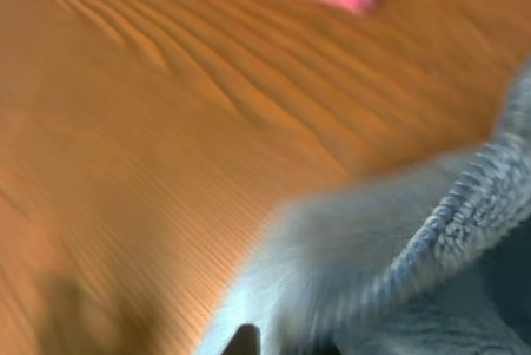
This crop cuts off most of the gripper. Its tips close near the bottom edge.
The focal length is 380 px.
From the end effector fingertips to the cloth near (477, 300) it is 128 mm.
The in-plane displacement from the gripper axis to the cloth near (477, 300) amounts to 96 mm to the right and 41 mm down.
